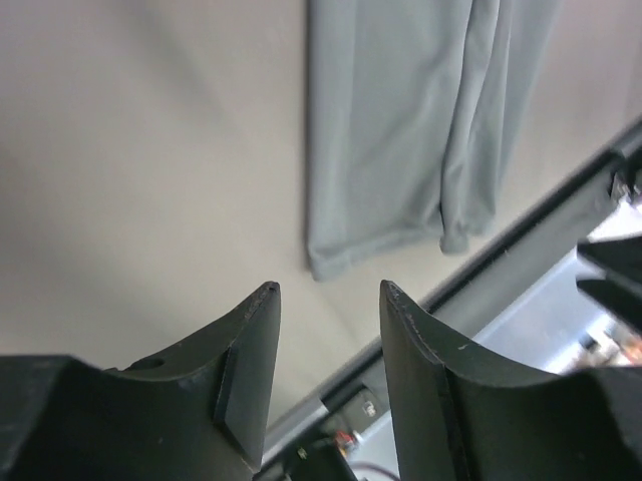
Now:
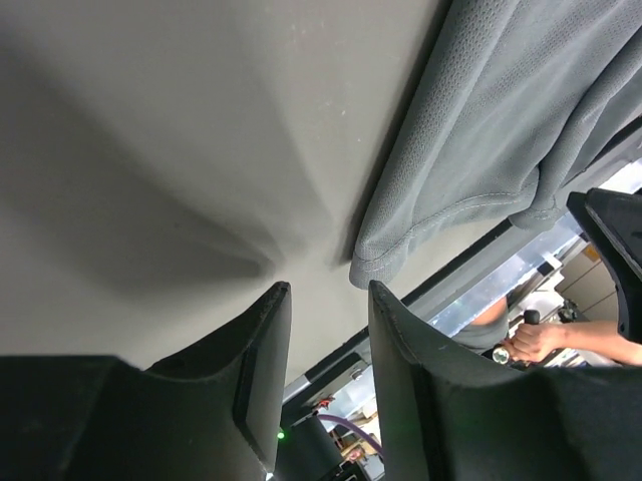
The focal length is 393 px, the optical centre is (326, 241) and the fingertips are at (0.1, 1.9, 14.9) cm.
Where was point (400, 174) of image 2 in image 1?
[319, 185]
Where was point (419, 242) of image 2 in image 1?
[360, 258]
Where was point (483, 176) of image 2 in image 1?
[394, 214]
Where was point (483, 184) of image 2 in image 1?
[397, 220]
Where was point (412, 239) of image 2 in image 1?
[352, 254]
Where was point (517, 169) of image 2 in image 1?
[417, 210]
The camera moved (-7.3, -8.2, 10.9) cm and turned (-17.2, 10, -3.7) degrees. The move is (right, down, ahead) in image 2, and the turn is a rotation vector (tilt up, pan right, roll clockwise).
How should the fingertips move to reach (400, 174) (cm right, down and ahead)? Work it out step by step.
Same point in image 1: (319, 185)
Lens distortion: small
With the camera's turn undone = (319, 185) rotated by (17.2, -10, 3.7) degrees = (253, 50)
Disparity in x = 253 - 400 = -147 px
Pixels from centre = 253 - 326 = -73 px
Depth = (focal length * move right - pixels from centre * move ahead) / disparity = (393 * (-7.3) - (-73) * 10.9) / (-147) = (-2868.9 - (-795.7)) / (-147) = -2073.2 / (-147) = 14.1 cm
Right of the camera = (x - centre x) * depth / focal length = (400 - 326) * 14.1 / 393 = 2.7 cm
Down from the camera = (y - centre y) * depth / focal length = (174 - 241) * 14.1 / 393 = -2.4 cm
Offset = (right, down, depth) - fingertips = (2.7, -2.4, 14.1) - (0.1, 1.9, 14.9) = (2.6, -4.3, -0.8) cm
Would closing now pinch that exact spot? no
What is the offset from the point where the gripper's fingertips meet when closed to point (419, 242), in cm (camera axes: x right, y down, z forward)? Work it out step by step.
Same point in image 1: (360, 258)
Lens distortion: small
With the camera's turn undone = (360, 258) rotated by (17.2, -10, 3.7) degrees = (293, 137)
Disparity in x = 293 - 419 = -126 px
Pixels from centre = 293 - 326 = -33 px
Depth = (focal length * move right - pixels from centre * move ahead) / disparity = (393 * (-7.3) - (-33) * 10.9) / (-126) = (-2868.9 - (-359.7)) / (-126) = -2509.2 / (-126) = 19.9 cm
Right of the camera = (x - centre x) * depth / focal length = (419 - 326) * 19.9 / 393 = 4.7 cm
Down from the camera = (y - centre y) * depth / focal length = (242 - 241) * 19.9 / 393 = 0.1 cm
Offset = (right, down, depth) - fingertips = (4.7, 0.1, 19.9) - (0.1, 1.9, 14.9) = (4.6, -1.8, 5.0) cm
Would closing now pinch that exact spot? no
